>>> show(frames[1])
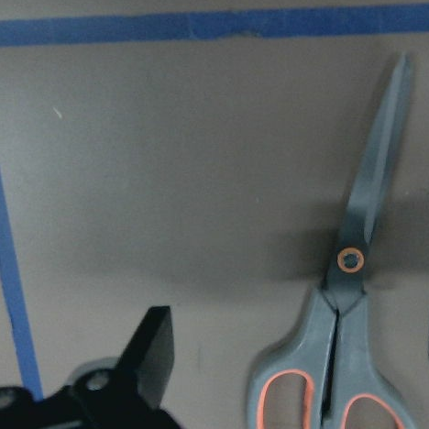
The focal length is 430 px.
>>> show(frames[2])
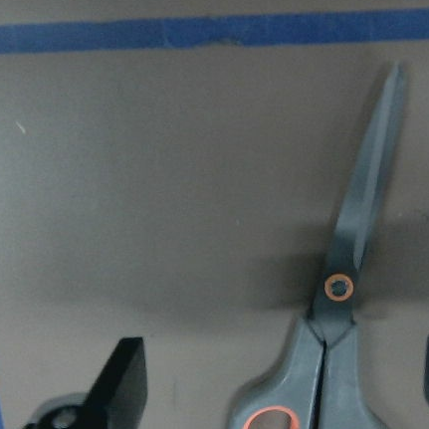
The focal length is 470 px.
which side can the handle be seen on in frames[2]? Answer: Right
